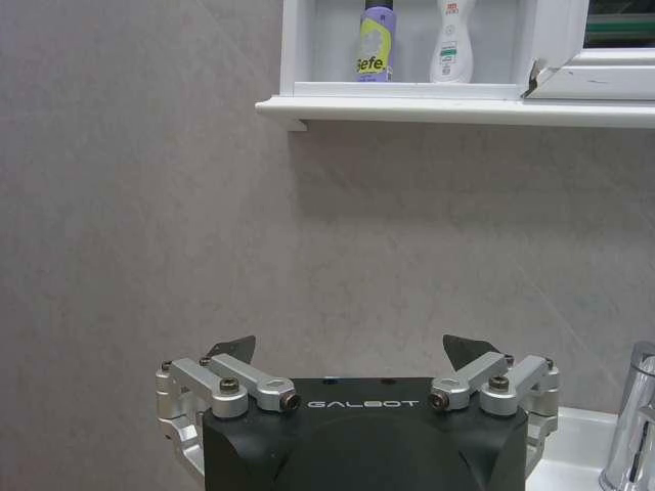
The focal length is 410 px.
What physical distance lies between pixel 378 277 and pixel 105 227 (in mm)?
439

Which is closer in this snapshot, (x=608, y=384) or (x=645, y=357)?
(x=645, y=357)

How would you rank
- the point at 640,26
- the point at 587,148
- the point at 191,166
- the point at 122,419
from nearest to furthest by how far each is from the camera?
1. the point at 640,26
2. the point at 587,148
3. the point at 191,166
4. the point at 122,419

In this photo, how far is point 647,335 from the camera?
513mm

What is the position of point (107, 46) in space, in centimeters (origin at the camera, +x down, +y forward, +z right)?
(-30.8, 59.1, -33.7)

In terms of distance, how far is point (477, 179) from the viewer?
526mm

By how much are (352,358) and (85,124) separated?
0.549m

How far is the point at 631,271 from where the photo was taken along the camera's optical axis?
0.507 m

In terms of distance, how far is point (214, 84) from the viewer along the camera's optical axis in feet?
1.874

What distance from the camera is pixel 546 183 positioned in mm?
512

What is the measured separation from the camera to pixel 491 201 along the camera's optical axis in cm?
52.6

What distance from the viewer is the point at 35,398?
69.6 centimetres

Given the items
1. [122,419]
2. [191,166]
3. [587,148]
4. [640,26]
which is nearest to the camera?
[640,26]

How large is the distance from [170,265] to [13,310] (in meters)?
0.316

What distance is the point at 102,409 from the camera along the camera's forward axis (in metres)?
0.677

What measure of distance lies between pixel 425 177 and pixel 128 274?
1.585ft

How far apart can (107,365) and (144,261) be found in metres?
0.199

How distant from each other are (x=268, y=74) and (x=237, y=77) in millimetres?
46

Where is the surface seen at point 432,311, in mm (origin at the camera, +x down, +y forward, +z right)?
(86, 559, 142)

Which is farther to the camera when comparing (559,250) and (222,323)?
(222,323)

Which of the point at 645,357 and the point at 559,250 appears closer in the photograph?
the point at 645,357

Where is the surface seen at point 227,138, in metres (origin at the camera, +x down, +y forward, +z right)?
(-0.163, 0.578, -0.151)

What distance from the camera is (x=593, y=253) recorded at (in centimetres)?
51.2
